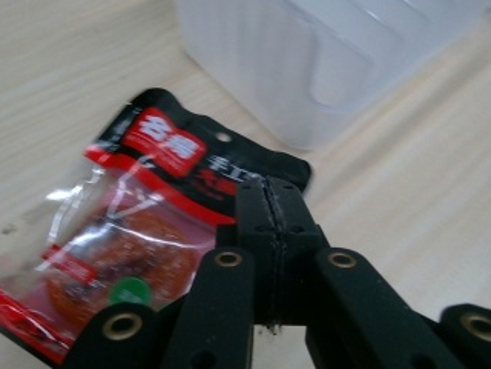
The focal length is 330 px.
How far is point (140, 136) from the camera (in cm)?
18.6
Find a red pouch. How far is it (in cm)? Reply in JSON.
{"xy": [123, 242], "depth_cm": 17.3}
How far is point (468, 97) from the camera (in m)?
0.243
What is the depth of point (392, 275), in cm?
17.8
